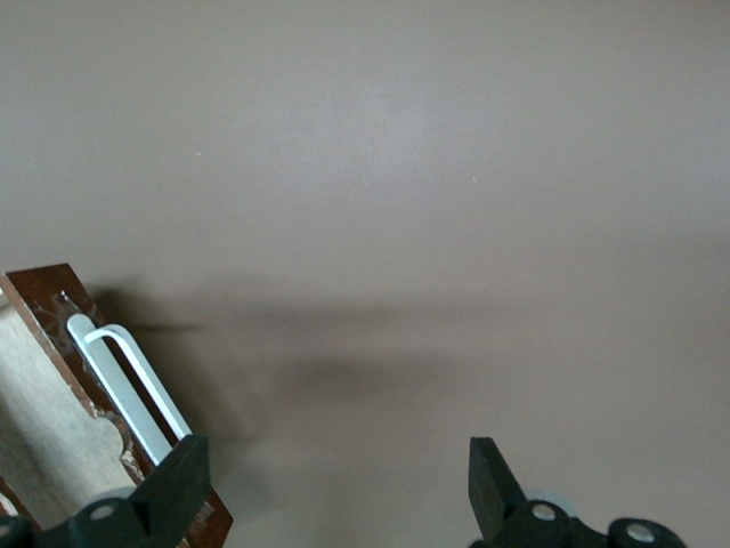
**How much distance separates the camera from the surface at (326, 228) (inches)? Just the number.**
21.3

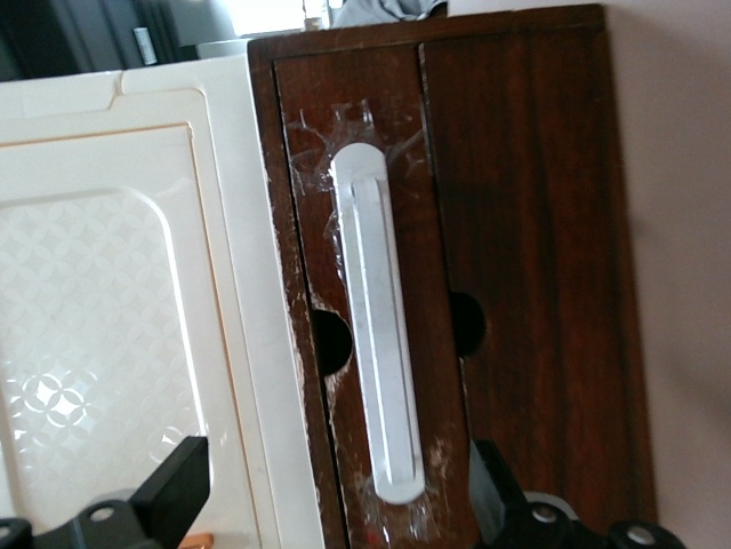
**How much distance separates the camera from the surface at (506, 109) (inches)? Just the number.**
10.1

